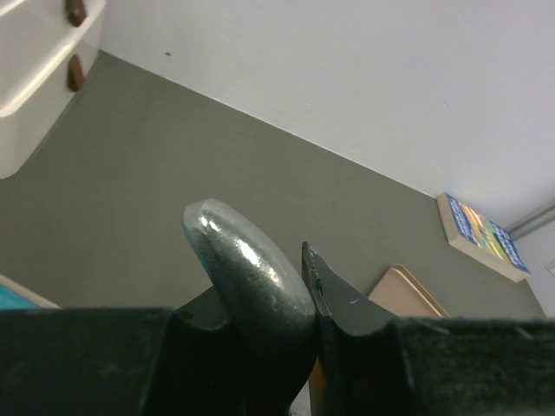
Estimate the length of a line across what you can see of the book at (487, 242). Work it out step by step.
True span ≈ 21.4 cm
Edge pixels: (441, 214), (525, 266)
Span in the image = √((525 - 441)² + (266 - 214)²) = 99 px
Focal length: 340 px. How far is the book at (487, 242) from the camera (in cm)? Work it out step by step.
Distance from the camera = focal length · true span / span in the image = 340 · 21.4 / 99 = 73.5 cm
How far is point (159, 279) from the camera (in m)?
0.327
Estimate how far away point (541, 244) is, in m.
0.769
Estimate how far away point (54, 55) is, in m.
0.315
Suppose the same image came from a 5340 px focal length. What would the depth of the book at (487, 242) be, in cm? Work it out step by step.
Distance from the camera = focal length · true span / span in the image = 5340 · 21.4 / 99 = 1154.3 cm
